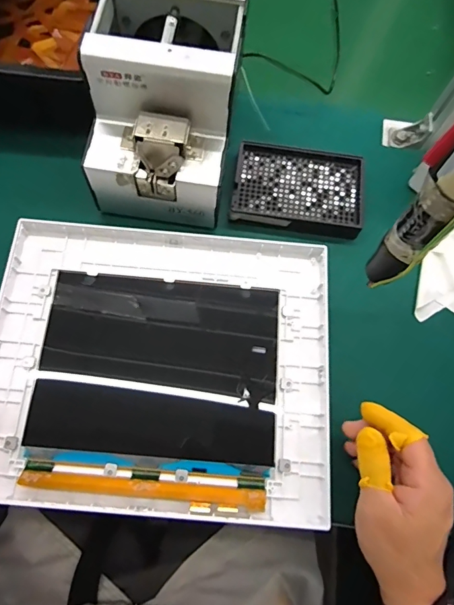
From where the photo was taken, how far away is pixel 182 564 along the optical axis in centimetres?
49.0

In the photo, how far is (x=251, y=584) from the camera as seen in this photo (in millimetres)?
470

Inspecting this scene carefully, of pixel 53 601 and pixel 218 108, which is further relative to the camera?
pixel 53 601

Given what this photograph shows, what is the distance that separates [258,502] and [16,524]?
373mm

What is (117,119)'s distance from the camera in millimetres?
381

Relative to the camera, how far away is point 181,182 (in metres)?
0.37

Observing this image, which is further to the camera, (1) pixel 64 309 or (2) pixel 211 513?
(1) pixel 64 309

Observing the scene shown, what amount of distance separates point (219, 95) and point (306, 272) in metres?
0.18

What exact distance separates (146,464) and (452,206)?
0.30 m

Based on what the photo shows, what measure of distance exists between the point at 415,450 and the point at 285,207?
0.26 meters

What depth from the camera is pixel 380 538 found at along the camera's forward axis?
0.31 meters

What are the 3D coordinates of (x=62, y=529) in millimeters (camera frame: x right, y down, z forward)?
(-206, 285, 509)

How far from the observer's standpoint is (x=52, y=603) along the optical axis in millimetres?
463

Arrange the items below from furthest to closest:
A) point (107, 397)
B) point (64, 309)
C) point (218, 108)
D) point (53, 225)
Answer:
point (64, 309)
point (107, 397)
point (53, 225)
point (218, 108)

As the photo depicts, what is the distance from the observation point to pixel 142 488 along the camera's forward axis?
334mm

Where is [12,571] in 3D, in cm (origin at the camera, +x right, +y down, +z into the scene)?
(-26.1, 32.7, 49.1)

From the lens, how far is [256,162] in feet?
1.50

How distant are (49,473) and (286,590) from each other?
332 mm

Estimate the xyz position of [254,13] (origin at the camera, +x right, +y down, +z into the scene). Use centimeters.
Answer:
(4.9, -51.8, 75.8)

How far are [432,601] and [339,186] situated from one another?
0.38 m

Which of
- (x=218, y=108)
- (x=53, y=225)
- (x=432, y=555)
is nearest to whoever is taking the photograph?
(x=432, y=555)

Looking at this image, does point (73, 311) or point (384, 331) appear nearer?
point (384, 331)

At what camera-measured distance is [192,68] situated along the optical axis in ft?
1.08
